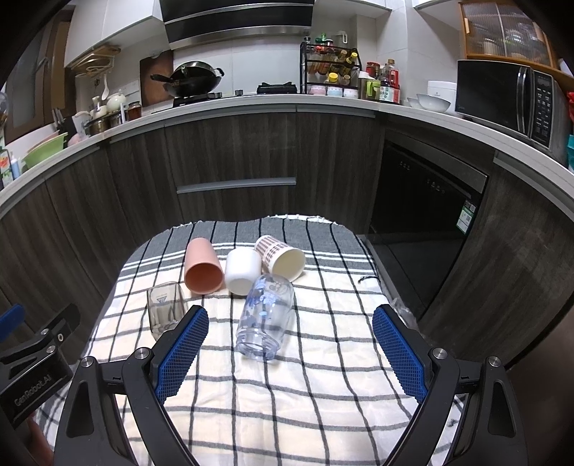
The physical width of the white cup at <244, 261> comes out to 6.3cm.
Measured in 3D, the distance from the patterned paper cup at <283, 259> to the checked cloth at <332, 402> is 24.5cm.
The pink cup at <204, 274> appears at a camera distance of 39.4cm.
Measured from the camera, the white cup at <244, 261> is 37.6cm away.
